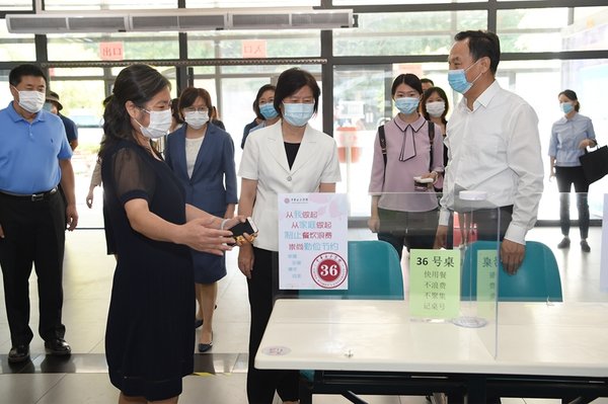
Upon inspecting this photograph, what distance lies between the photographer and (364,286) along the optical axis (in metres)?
2.54

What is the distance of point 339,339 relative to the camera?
1938 millimetres

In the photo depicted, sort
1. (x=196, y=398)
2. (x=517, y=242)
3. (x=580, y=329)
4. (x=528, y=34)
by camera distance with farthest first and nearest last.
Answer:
1. (x=528, y=34)
2. (x=196, y=398)
3. (x=517, y=242)
4. (x=580, y=329)

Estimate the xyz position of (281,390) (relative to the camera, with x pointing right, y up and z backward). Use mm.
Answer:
(-105, -868, -2844)

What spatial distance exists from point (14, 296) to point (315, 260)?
97.6 inches

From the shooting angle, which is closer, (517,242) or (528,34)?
(517,242)

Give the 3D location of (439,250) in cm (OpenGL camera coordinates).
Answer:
(45, -16, -207)

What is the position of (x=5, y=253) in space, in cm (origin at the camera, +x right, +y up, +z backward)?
(-182, -32, -377)

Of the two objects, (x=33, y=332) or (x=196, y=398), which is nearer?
(x=196, y=398)

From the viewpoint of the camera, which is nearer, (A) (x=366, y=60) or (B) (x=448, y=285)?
(B) (x=448, y=285)

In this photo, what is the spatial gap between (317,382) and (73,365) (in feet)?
7.79

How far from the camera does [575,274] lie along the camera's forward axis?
261cm

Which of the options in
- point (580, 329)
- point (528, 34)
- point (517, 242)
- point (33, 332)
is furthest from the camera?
point (528, 34)

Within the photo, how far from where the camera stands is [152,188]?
6.68 feet

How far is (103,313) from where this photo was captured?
188 inches

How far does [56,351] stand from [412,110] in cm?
270

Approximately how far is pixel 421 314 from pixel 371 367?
1.34 feet

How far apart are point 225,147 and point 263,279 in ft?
4.81

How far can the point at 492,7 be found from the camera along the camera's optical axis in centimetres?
762

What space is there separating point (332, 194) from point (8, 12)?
7.36 metres

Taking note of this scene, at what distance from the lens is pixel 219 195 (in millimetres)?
4031

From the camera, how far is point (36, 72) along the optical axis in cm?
385

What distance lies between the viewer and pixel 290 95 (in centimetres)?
280
